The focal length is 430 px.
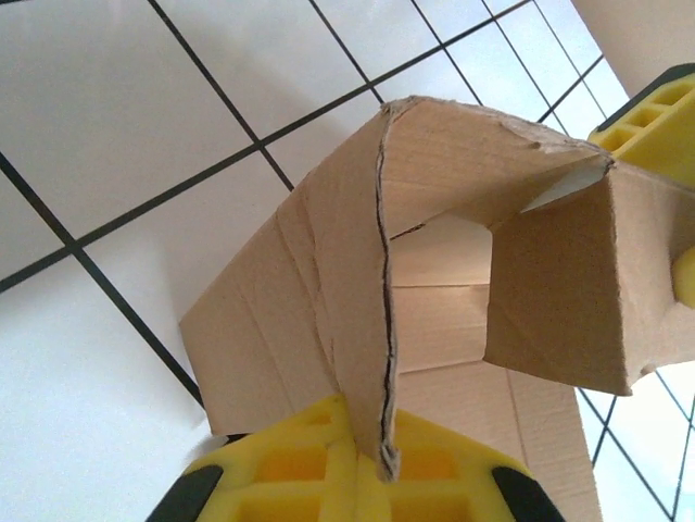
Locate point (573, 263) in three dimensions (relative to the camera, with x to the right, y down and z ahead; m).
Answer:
(0.055, 0.000, 0.103)

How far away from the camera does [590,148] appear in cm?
8.1

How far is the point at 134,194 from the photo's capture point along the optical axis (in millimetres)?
182

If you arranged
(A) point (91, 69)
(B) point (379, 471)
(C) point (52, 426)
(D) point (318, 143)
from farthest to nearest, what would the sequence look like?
(D) point (318, 143) > (A) point (91, 69) > (C) point (52, 426) > (B) point (379, 471)

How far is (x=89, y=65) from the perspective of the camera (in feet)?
0.611

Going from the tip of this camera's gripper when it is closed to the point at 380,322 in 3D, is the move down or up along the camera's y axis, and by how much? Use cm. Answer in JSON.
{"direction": "up", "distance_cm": 2.5}

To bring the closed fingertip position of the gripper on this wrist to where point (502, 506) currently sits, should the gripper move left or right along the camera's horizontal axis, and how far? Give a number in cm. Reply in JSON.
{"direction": "right", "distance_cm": 1.9}

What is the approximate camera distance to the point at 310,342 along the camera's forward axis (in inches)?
3.89

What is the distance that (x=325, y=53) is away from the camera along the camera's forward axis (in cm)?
26.5

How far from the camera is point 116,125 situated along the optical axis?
0.609 ft

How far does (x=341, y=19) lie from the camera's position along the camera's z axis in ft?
0.924

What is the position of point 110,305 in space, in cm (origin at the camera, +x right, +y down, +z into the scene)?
(-9.2, 1.6, 16.6)

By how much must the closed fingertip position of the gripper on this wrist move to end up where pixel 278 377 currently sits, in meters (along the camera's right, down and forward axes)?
(-0.019, -0.003, 0.022)

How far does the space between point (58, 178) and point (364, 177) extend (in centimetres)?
15.6

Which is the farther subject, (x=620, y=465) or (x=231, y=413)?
(x=620, y=465)

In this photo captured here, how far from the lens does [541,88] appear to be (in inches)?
16.03

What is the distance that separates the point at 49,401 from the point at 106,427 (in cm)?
2.1

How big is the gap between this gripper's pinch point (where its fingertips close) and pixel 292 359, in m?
0.022

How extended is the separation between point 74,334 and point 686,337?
7.84 inches

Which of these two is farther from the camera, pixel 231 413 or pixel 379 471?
pixel 231 413

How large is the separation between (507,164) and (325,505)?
2.63 inches

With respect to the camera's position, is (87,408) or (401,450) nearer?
(401,450)

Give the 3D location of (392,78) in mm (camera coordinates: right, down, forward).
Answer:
(32, -126, 293)

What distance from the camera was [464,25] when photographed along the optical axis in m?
0.363

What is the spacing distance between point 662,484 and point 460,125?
409 mm

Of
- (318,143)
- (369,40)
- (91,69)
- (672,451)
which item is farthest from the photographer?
(672,451)
